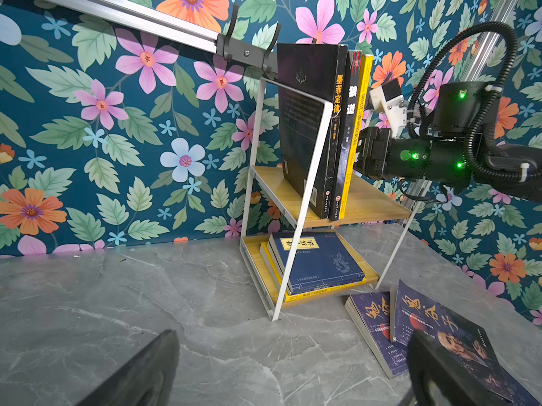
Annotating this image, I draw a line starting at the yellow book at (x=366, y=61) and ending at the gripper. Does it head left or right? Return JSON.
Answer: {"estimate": "left"}
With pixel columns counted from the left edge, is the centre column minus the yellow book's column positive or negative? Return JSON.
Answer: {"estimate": "negative"}
